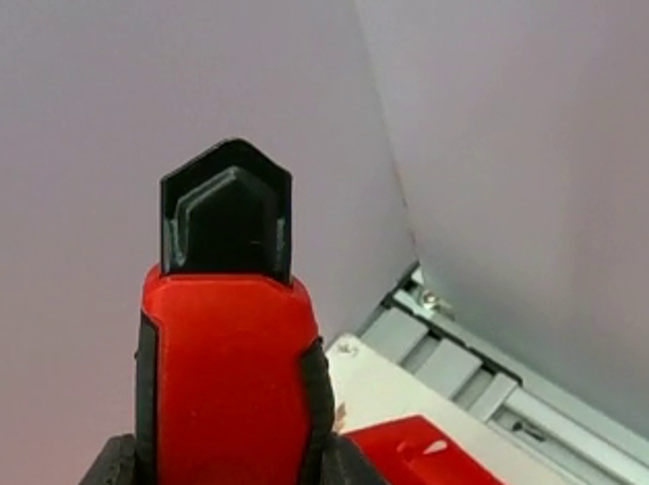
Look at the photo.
Q: what is distance between the surface at [571, 104] and the surface at [145, 376]
[a] 176 mm
[b] 722 mm
[c] 356 mm
[d] 87 mm
A: [a] 176 mm
Q: Estimate, in the real 3D scene, the distance from the surface at [459, 302] to the surface at [135, 31].
[a] 206 mm
[b] 420 mm
A: [a] 206 mm
Q: how far the surface at [193, 1] from the surface at [27, 234]
[a] 78 mm
[b] 219 mm
[c] 131 mm
A: [a] 78 mm
